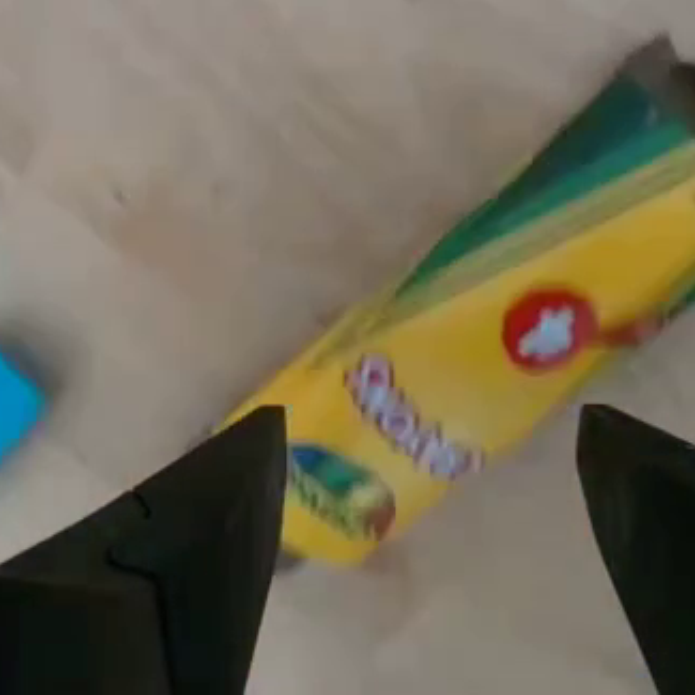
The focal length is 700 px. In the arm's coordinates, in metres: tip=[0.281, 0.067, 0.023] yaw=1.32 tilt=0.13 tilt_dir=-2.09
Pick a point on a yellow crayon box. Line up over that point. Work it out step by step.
Yellow crayon box: pixel (535, 343)
Where the gripper would land: (435, 408)
Gap right in the picture ~ 0.015 m
Gap up in the picture ~ 0.012 m
Picture right, in the arm's axes = (cos(yaw), sin(yaw)) = (cos(1.32), sin(1.32)) = (0.248, 0.969)
Picture up, in the arm's axes = (-sin(yaw), cos(yaw)) = (-0.969, 0.248)
Move = gap right * picture right + gap up * picture up = 0.015 * (0.248, 0.969) + 0.012 * (-0.969, 0.248) = (-0.008, 0.018) m
Goal = tip + move = (0.281, 0.067) + (-0.008, 0.018) = (0.273, 0.085) m
Distance to move = sqrt((-0.008)**2 + 0.018**2) = 0.01970 m
Lined up before moving (within 0.02 m)? 0.01970 < 0.02, so yes
